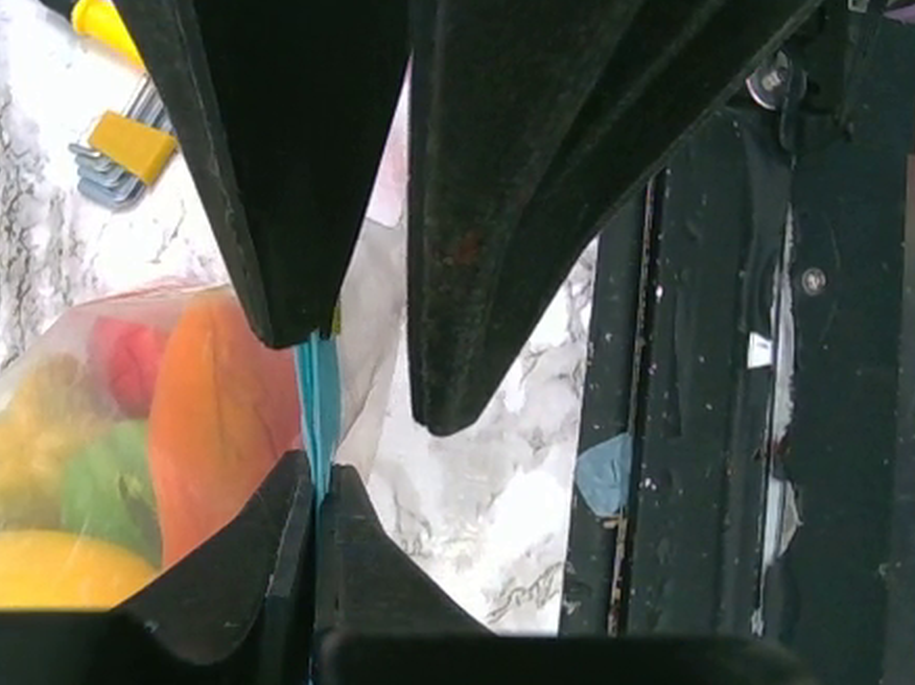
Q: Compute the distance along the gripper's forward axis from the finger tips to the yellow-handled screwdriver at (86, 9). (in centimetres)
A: Approx. 26.2 centimetres.
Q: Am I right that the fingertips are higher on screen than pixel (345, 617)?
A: Yes.
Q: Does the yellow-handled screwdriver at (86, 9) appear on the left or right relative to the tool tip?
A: Looks like left.
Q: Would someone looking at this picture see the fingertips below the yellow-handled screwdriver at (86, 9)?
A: Yes.
